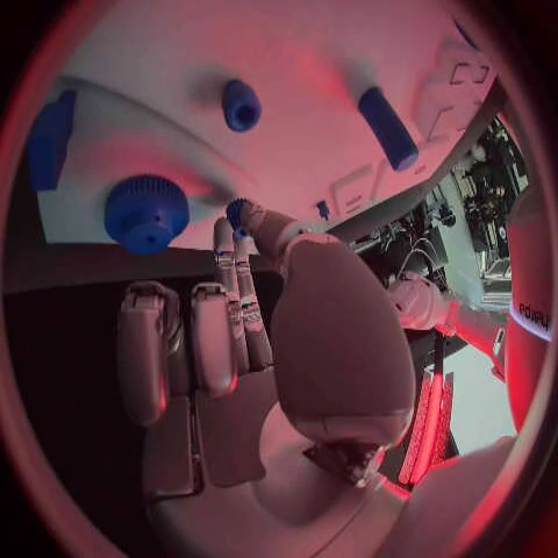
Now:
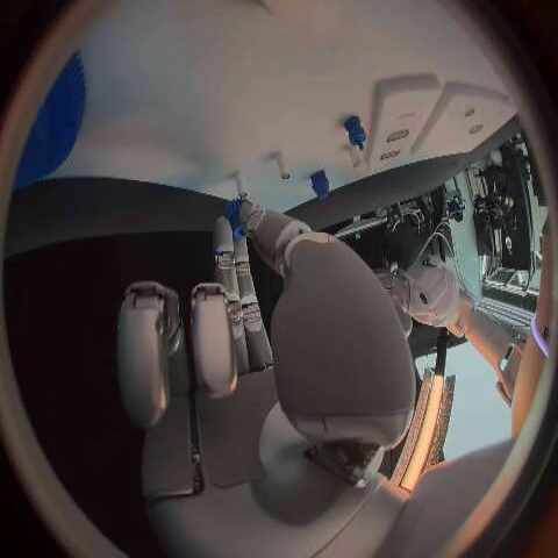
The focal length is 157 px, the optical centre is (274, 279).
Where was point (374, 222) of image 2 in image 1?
[370, 244]
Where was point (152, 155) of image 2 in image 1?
[205, 237]
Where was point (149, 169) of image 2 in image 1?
[200, 244]
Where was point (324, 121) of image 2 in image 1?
[303, 207]
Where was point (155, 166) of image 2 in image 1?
[204, 242]
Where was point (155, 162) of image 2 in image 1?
[205, 240]
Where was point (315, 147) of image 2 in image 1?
[299, 219]
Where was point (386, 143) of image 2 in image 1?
[348, 204]
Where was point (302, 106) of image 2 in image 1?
[289, 206]
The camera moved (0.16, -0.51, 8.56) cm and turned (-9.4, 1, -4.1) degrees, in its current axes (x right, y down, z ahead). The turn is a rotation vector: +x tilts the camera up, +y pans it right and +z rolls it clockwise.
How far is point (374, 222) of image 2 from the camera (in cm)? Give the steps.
Same point in image 1: (370, 244)
Lens distortion: too large to triangulate
Depth: about 126.1 cm
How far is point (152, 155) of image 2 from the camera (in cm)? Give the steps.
Same point in image 1: (205, 237)
Lens distortion: too large to triangulate
Depth: about 7.3 cm
